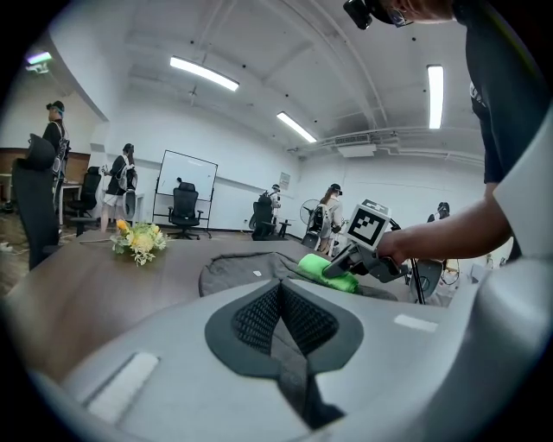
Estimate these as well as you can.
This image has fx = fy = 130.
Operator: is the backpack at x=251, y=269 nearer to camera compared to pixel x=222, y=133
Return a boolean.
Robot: True
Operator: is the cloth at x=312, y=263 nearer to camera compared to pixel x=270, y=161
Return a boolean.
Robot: True
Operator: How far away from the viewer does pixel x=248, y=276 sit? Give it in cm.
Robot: It's about 32.5 centimetres away.
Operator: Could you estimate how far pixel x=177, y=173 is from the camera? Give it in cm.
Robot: Pixel x=177, y=173 sits about 219.1 centimetres away.
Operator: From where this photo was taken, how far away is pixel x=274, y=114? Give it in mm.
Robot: 2724 millimetres or so.
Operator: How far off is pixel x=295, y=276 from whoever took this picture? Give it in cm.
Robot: Maybe 35.1 centimetres.
